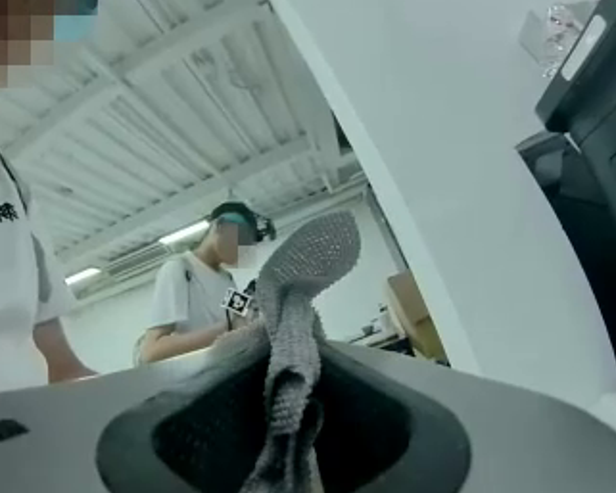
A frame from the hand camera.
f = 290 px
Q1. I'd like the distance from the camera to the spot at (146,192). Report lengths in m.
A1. 2.865 m

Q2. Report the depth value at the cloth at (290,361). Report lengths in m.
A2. 0.092 m

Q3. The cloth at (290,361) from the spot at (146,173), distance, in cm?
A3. 302.4 cm

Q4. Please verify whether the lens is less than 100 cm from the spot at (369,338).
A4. no

